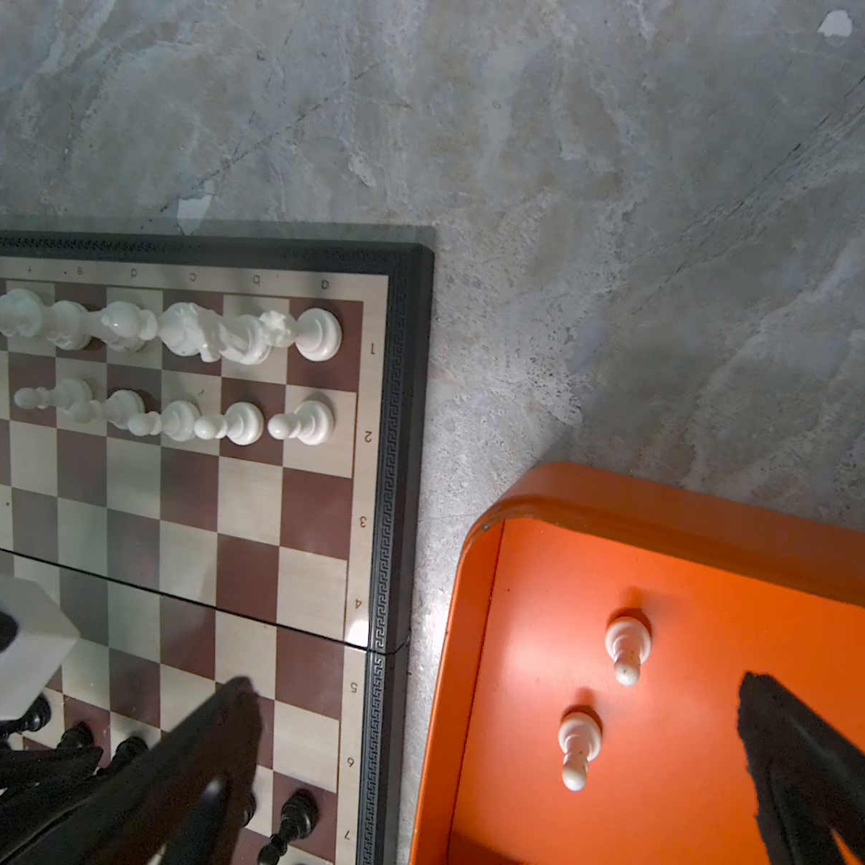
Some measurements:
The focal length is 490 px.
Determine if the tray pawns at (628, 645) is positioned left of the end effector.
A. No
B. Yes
A
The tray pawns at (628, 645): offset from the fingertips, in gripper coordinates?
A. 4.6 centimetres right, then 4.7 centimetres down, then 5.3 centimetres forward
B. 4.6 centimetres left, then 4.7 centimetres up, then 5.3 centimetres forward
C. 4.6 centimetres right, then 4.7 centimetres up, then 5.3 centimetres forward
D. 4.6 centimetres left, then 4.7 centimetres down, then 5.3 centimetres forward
A
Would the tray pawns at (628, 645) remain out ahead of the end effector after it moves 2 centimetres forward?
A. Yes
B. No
A
